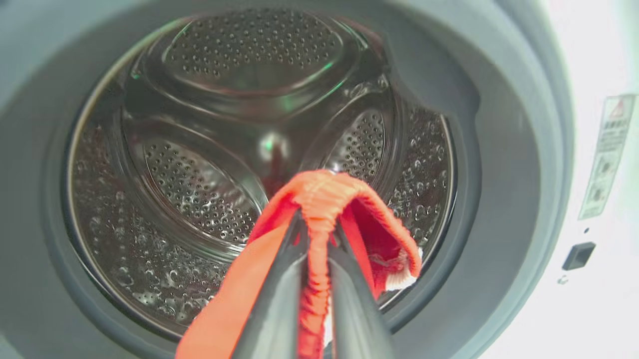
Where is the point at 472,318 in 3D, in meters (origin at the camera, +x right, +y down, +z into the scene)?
(0.103, 0.097, 0.159)

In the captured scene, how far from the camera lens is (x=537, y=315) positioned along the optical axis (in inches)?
5.95

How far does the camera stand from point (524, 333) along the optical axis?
156mm

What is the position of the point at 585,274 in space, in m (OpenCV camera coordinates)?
(0.172, 0.065, 0.147)

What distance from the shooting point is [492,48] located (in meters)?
0.072

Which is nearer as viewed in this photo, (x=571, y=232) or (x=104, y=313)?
(x=571, y=232)

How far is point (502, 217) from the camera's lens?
12.9cm

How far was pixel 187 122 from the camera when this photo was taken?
0.384m

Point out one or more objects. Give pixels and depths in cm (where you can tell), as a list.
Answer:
- clothes (320, 200)
- steel drum (200, 164): 41.0 cm

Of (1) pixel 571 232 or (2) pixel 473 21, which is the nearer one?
(2) pixel 473 21

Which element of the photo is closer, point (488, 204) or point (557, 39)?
point (557, 39)

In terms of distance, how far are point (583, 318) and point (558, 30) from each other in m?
0.210

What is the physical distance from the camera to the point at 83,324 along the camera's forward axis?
0.505ft

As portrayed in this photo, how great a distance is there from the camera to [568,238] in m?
0.128

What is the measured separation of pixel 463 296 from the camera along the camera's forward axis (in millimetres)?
165

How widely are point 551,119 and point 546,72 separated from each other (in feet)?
0.058

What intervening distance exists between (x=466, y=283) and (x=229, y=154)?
1.212ft

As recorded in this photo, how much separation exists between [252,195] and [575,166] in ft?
1.330
